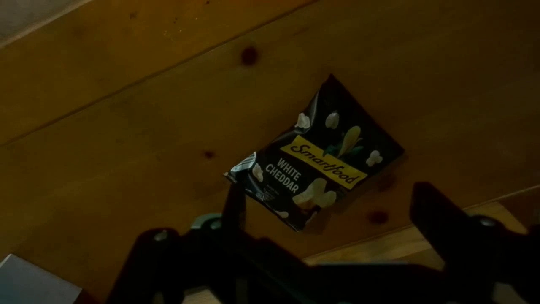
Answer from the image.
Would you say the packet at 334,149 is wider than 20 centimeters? No.
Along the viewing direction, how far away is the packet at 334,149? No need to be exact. About 32 centimeters.
